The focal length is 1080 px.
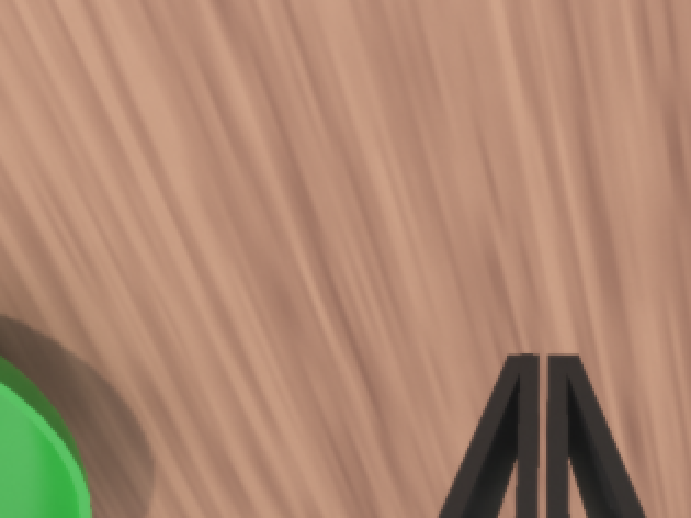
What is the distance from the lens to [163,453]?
1.056ft

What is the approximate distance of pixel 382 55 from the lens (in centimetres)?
23.5

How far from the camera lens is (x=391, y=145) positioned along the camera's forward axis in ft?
0.816

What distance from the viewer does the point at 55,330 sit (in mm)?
300

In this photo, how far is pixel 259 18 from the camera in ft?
0.773

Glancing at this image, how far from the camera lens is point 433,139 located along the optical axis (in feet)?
0.806

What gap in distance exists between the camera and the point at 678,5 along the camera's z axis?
0.216 metres
